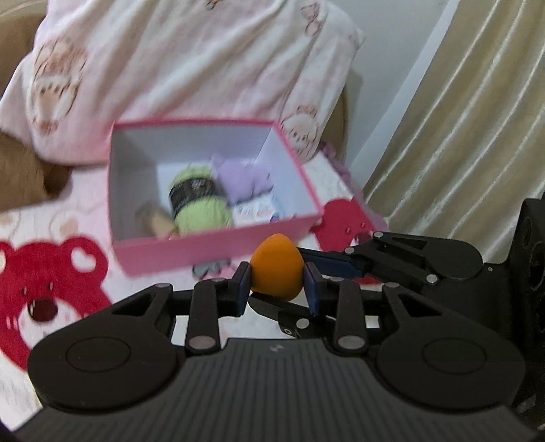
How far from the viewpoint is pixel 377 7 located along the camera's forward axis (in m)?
0.525

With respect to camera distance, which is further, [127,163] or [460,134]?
[460,134]

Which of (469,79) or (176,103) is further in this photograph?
(469,79)

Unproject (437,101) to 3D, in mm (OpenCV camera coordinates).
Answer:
(472, -314, 574)

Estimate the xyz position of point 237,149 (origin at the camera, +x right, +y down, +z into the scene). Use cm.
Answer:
(-7.0, -11.5, 47.1)

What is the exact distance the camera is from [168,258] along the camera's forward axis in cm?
29.5

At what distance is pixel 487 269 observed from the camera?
0.390ft

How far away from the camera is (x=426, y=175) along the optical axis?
2.313 ft

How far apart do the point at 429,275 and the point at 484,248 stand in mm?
697

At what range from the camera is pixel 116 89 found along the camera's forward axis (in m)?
0.290

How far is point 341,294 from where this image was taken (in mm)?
90

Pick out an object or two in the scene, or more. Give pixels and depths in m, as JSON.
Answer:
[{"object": "purple plush", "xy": [245, 180], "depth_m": 0.435}, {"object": "pink box", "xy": [211, 252], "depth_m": 0.326}, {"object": "orange egg-shaped sponge", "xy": [278, 269], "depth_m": 0.149}, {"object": "cream curtain", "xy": [460, 119], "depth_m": 0.570}, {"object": "pale pink quilt", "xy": [170, 68], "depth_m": 0.325}, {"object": "green yarn ball", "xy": [199, 201], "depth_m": 0.334}]

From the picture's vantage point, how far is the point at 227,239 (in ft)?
1.017

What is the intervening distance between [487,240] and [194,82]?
0.849m

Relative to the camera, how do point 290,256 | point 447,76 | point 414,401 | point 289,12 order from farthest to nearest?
point 447,76 → point 289,12 → point 290,256 → point 414,401

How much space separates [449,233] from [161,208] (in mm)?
795

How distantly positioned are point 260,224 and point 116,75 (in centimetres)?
30.0

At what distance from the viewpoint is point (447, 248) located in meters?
0.147
